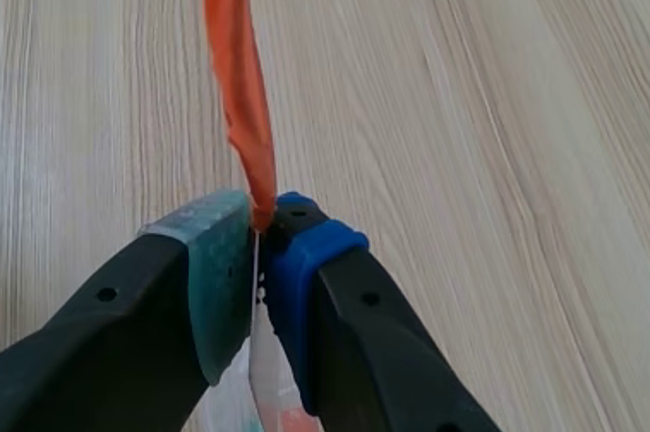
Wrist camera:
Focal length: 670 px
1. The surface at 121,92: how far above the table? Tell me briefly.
Measured up from the table, the surface at 121,92 is at 0.0 centimetres.
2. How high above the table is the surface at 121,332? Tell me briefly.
The surface at 121,332 is 31.1 centimetres above the table.
